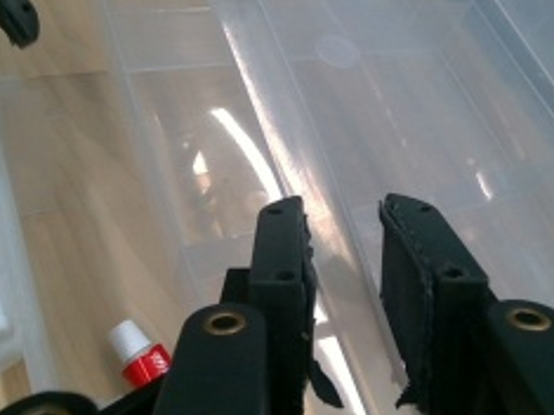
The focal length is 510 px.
[INFO] pixel [1, 220] distance from lens: 16.5 centimeters
[INFO] pixel [121, 300] to the red label located at [135, 352] straight line: 3.6 centimeters
[INFO] pixel [121, 300] vs pixel [93, 34] nearer camera: Pixel [121, 300]
[INFO] depth order the red label located at [135, 352] vs pixel [418, 319] - farther: The red label located at [135, 352]
[INFO] Distance (pixel [1, 220], pixel [418, 319]): 14.0 centimeters
[INFO] lens-to-pixel [36, 102] distance: 30.6 centimeters
[INFO] estimated 3D distance, pixel [295, 260] to pixel [93, 34]: 31.6 centimeters
